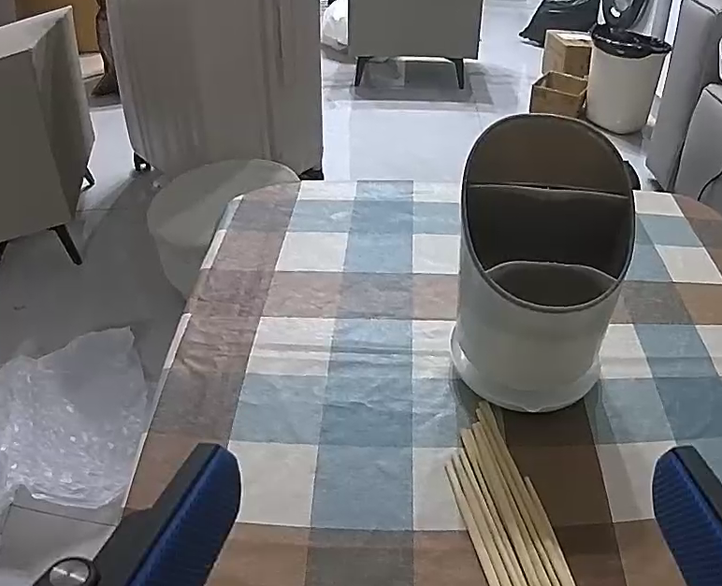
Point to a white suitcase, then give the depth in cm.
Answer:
[221,13], 92.2 cm

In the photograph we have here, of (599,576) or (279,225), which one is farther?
(279,225)

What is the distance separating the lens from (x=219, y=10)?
0.916 metres

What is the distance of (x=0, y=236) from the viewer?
40.18 inches

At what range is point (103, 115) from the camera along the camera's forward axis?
1.790 m

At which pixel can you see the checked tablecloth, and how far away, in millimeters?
(352, 415), 401 millimeters

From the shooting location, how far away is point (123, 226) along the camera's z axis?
1.236 metres

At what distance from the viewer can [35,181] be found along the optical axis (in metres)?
0.981

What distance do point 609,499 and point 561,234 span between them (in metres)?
0.179

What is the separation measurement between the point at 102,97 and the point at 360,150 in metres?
1.114

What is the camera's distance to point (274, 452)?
1.243 ft

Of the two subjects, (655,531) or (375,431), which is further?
(375,431)

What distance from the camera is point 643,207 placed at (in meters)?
0.609

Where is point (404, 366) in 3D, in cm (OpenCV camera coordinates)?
(3.3, 5.6, 43.5)

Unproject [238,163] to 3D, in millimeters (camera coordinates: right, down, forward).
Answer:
(-234, -243, 1055)

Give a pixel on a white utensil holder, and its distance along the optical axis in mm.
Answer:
(543,265), 345 mm

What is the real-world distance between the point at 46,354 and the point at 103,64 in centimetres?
176.2

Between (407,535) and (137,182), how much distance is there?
4.281 ft

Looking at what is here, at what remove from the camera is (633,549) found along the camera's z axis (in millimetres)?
304

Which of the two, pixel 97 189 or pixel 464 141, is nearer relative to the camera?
pixel 97 189
